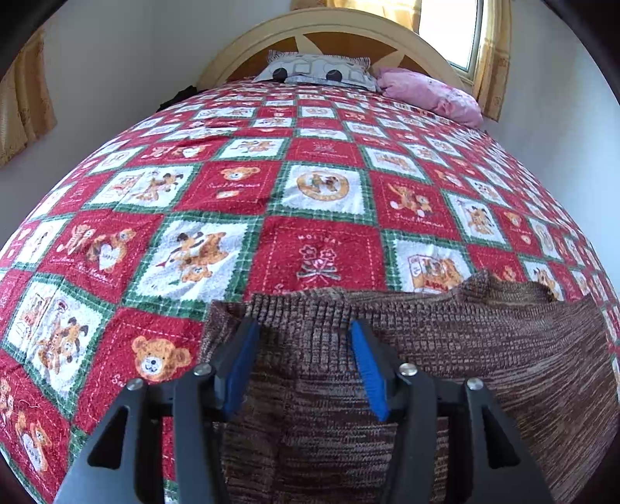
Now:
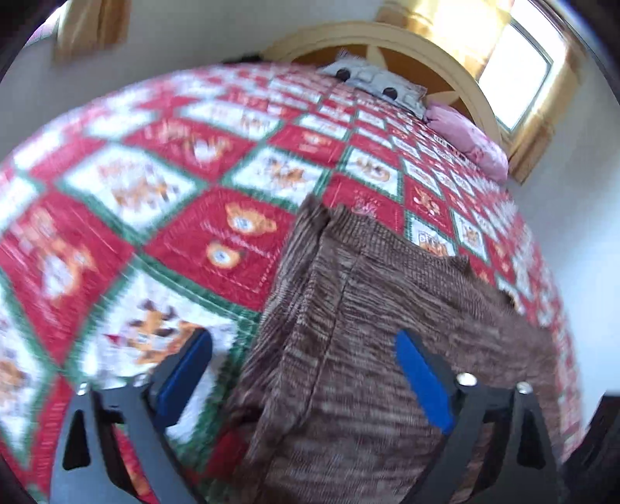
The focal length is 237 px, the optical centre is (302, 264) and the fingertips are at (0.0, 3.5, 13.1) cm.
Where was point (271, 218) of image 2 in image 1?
[182, 342]
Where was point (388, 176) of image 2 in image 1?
[347, 187]
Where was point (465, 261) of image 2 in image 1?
[483, 278]
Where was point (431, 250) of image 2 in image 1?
[432, 283]
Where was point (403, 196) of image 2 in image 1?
[374, 209]
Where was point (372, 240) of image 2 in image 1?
[314, 341]
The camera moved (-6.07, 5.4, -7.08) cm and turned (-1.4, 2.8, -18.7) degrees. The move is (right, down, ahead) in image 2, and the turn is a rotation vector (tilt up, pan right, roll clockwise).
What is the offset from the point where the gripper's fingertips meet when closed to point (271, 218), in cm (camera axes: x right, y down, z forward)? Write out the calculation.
In image 1: (182, 342)
Lens distortion: too large to triangulate
Depth ≈ 18.6 cm
Right of the camera = (x - centre x) · depth / focal length = (271 - 302) · 18.6 / 237 = -2.4 cm
Down from the camera = (y - centre y) · depth / focal length = (218 - 264) · 18.6 / 237 = -3.6 cm
From the fingertips = (right, down, depth) - fingertips = (-2.4, -3.6, 18.6) - (0.0, 3.5, 13.1) = (-2.4, -7.1, 5.5) cm
Between the fingers? no
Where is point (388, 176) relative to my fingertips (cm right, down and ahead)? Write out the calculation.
In image 1: (347, 187)
Lens distortion: too large to triangulate
Depth ≈ 29.5 cm
Right of the camera ≈ 11.8 cm
Down from the camera ≈ -12.0 cm
From the fingertips = (right, down, depth) - fingertips = (11.8, -12.0, 29.5) - (0.0, 3.5, 13.1) = (11.8, -15.5, 16.4) cm
Between the fingers? no
